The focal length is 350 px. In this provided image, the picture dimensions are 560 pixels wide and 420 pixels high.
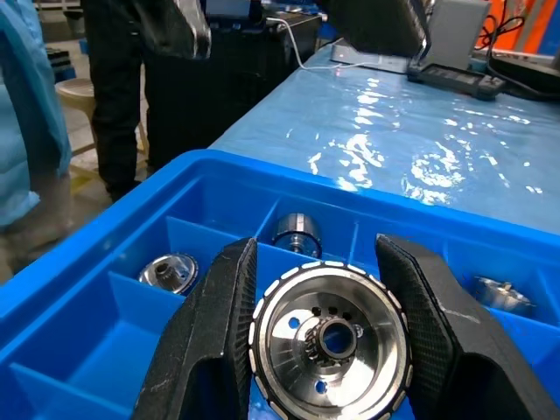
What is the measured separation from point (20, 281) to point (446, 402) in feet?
0.486

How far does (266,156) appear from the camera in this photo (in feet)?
1.213

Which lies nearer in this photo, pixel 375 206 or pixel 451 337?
pixel 451 337

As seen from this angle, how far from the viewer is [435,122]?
0.542 meters

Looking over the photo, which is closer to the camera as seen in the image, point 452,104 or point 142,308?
point 142,308

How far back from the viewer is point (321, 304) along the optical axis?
3.39 inches

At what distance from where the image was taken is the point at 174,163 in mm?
224

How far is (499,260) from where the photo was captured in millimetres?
200

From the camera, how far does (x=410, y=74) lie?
2.525 ft

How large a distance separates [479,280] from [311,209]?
4.27 inches

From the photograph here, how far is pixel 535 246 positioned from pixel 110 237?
0.228 m

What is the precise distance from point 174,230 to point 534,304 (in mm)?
209

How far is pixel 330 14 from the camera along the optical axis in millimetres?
122

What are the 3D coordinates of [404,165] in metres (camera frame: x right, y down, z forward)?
(0.150, -0.050, 0.394)

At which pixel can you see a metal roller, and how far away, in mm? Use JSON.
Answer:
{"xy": [328, 339], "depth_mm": 79}

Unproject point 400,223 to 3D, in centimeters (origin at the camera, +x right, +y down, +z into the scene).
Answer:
(7.6, 0.9, 20.8)

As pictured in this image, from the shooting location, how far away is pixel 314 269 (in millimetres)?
87
